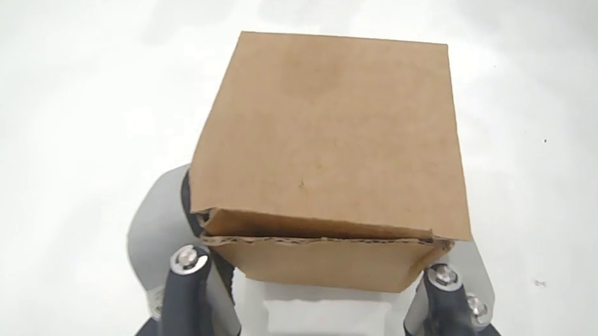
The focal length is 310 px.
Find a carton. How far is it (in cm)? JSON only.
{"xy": [333, 140], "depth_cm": 9.7}
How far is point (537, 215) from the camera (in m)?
0.169
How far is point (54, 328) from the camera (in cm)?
15.3
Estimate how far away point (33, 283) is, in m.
0.163
